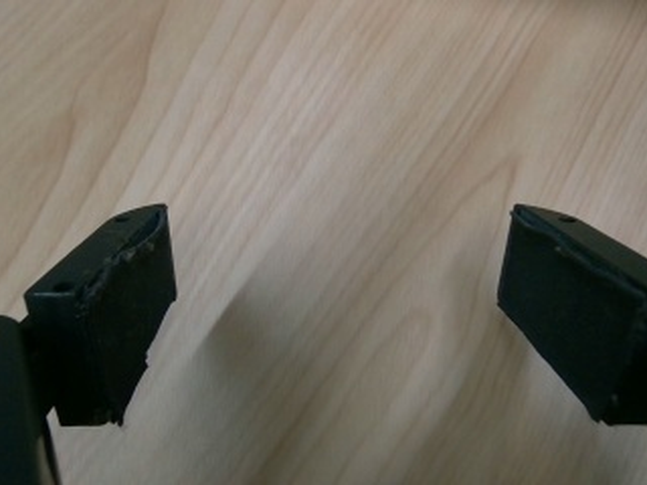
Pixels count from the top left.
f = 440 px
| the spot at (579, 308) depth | 7.6 centimeters |
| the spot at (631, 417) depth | 7.1 centimeters |
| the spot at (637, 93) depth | 12.5 centimeters |
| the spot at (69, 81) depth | 14.7 centimeters |
